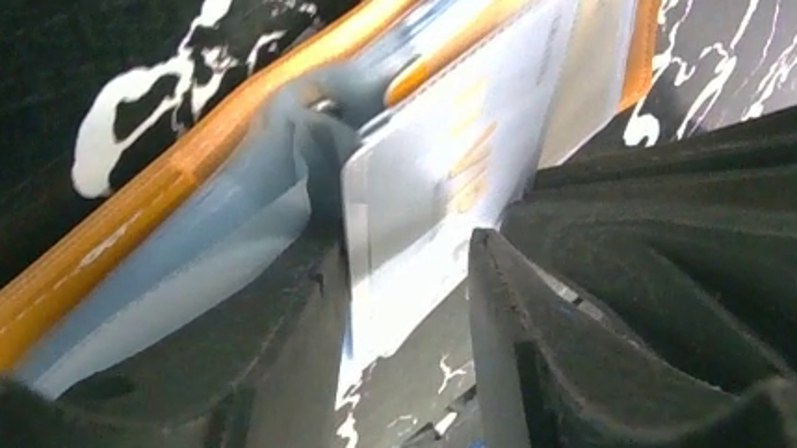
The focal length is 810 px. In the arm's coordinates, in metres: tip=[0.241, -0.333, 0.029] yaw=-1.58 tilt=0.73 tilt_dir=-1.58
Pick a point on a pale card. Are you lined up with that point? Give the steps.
Pale card: pixel (461, 164)
Going straight down, the gripper lands at: (398, 234)
Gap right in the picture ≈ 0.015 m
Gap up in the picture ≈ 0.008 m
Picture right, in the arm's axes = (cos(yaw), sin(yaw)) = (cos(-1.58), sin(-1.58)) = (-0.009, -1.000)
Picture up, in the arm's axes = (-sin(yaw), cos(yaw)) = (1.000, -0.009)
Move = gap right × picture right + gap up × picture up = 0.015 × (-0.009, -1.000) + 0.008 × (1.000, -0.009) = (0.008, -0.015) m
Target = tip + move = (0.241, -0.333) + (0.008, -0.015) = (0.249, -0.348) m
Distance to move = √(0.008² + (-0.015)²) = 0.017 m
Lined up (within 0.02 m)? 0.017 < 0.02, so yes
